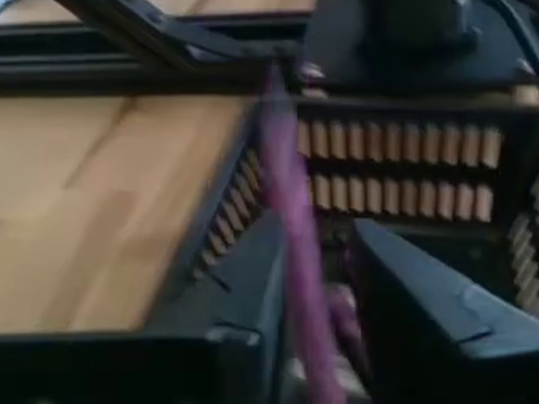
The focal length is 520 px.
the black basket at (465, 174) lateral side relative to the gripper = right
remaining gripper advance to the black basket at (465, 174) = 8.1 centimetres
